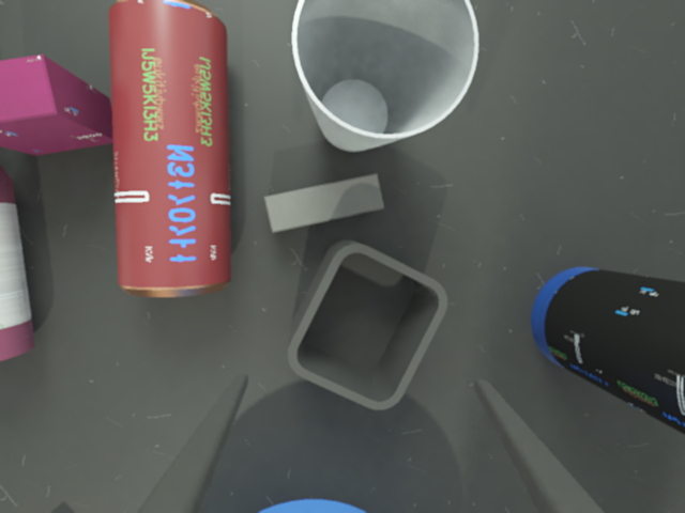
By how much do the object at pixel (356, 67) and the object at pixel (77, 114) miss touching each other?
4.0 inches.
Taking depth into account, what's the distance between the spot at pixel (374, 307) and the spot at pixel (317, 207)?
2.7 inches.
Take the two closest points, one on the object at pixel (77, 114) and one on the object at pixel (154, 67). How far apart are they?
0.4 inches.
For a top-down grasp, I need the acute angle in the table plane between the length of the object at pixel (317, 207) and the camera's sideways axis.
12 degrees.
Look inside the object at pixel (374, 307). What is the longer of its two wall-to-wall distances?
2.4 inches.
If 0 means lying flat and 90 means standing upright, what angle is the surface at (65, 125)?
90 degrees.
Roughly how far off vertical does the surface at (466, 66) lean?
6 degrees.
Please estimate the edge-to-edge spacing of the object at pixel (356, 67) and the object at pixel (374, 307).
1.8 inches.
